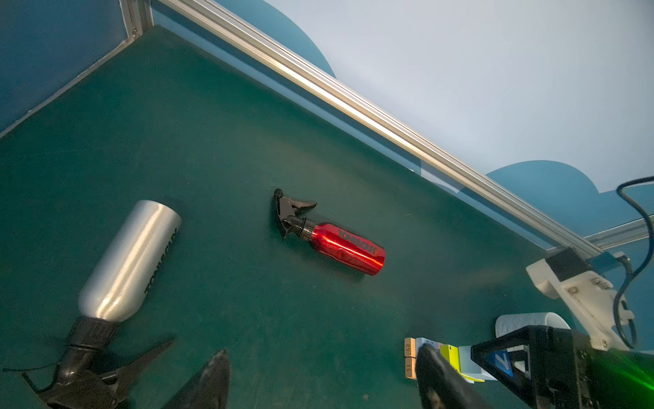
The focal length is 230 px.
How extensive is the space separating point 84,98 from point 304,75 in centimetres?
30.5

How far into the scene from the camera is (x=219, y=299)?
274 mm

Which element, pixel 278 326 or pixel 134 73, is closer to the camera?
pixel 278 326

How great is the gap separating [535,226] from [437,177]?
0.275m

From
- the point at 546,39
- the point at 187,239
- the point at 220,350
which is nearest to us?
the point at 220,350

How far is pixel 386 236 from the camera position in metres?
0.434

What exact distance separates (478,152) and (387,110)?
0.222m

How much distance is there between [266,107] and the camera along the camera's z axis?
43.6 cm

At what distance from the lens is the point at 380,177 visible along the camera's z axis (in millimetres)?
497

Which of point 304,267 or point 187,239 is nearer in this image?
point 187,239

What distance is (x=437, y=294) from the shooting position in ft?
1.417

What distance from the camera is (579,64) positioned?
35.0cm

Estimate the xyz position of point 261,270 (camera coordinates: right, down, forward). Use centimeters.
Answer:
(-8.2, 5.7, 30.8)

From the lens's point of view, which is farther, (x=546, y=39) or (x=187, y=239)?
(x=546, y=39)

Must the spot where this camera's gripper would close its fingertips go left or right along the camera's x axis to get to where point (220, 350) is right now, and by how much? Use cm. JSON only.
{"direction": "left", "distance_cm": 11.2}

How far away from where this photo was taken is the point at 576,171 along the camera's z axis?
1.615 ft

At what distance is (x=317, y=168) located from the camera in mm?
427

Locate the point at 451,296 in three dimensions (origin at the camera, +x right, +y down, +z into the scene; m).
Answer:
(0.251, 0.129, 0.445)

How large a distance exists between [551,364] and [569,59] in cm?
41.4

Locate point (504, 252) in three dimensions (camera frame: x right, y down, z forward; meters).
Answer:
(0.475, 0.065, 0.597)

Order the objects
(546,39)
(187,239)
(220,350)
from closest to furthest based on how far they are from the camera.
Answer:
1. (220,350)
2. (187,239)
3. (546,39)

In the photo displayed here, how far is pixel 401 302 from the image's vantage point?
38.7 centimetres

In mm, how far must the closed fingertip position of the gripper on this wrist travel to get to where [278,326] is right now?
214

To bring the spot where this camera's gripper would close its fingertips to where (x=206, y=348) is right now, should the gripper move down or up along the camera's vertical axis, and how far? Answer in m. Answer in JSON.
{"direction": "down", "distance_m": 0.074}

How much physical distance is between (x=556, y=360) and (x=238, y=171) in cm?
41.0

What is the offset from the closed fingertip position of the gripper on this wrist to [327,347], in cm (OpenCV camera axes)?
(0.8, 10.0, 21.2)

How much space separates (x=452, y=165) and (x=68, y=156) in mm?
619
